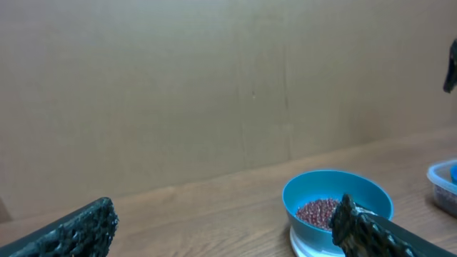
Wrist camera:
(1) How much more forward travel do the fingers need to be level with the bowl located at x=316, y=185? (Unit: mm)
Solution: 300 mm
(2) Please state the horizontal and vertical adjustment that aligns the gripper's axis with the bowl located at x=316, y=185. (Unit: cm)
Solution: right: 17.5 cm, then down: 23.6 cm
